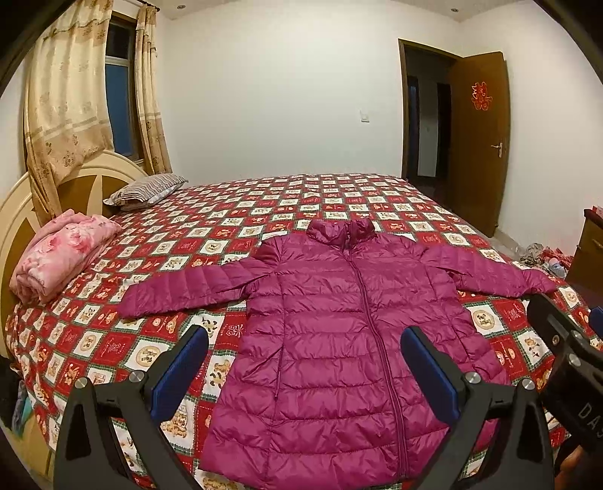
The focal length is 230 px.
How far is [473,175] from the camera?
1.985 metres

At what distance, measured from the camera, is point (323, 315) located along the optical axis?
39.0cm

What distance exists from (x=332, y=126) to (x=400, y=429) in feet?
7.877

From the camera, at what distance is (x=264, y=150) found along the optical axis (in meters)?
2.125

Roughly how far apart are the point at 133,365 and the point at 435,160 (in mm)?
4805

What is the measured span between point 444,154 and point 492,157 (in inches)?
81.54

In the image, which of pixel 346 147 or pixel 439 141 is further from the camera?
pixel 439 141

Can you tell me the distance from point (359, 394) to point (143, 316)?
0.439 metres

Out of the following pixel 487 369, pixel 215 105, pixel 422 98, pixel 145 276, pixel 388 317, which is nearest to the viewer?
pixel 487 369

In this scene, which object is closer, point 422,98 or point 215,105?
point 215,105

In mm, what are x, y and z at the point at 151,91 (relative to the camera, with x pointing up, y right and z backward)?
(1439, -1303, -1258)

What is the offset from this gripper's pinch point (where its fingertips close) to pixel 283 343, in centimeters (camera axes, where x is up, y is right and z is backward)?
(-9.2, -3.3, -21.2)

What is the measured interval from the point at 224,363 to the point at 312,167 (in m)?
2.234

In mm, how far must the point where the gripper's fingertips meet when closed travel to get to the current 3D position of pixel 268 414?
197

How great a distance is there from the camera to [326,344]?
336 millimetres

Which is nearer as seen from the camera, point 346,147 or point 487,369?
point 487,369

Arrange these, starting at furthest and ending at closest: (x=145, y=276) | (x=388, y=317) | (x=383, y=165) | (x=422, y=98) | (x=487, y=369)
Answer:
(x=422, y=98) > (x=383, y=165) > (x=145, y=276) > (x=388, y=317) > (x=487, y=369)

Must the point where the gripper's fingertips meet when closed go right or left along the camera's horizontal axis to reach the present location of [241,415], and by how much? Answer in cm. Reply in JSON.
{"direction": "left", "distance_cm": 7.9}

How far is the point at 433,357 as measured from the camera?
7.9cm

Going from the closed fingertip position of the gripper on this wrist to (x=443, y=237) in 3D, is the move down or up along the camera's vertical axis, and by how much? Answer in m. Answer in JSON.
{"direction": "up", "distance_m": 0.108}

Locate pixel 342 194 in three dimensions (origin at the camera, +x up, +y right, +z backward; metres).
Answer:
(0.312, 0.176, -1.063)

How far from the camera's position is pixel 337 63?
1679 millimetres

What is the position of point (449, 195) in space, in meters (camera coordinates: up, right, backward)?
(0.865, 1.908, -2.555)

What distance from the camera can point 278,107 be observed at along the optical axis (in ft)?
6.283

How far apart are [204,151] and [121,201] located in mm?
1212

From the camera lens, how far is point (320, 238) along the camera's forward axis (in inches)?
24.31

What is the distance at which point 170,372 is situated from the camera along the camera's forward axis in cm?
6.9
